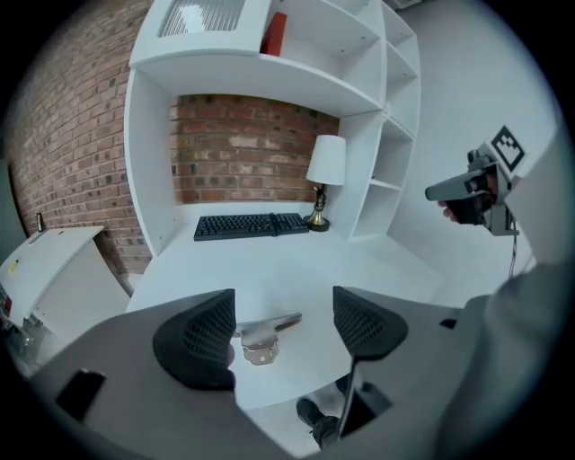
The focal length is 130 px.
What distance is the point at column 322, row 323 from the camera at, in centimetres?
25.1 centimetres
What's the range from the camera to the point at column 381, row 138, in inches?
21.7 inches
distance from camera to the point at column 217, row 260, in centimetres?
36.1 centimetres
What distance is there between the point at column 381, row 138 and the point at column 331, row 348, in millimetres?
890 millimetres
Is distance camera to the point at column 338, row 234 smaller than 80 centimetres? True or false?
true
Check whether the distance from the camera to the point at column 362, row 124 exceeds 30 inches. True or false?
false
